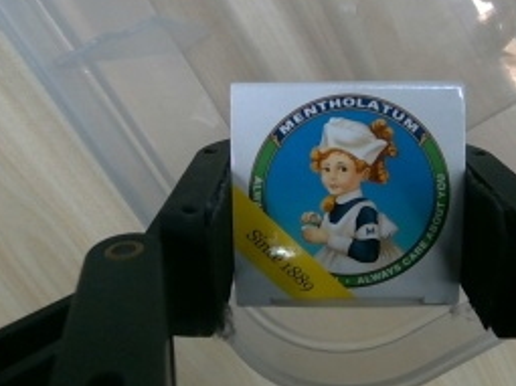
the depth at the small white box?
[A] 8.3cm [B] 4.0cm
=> A
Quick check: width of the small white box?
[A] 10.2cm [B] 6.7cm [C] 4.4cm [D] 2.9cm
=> C
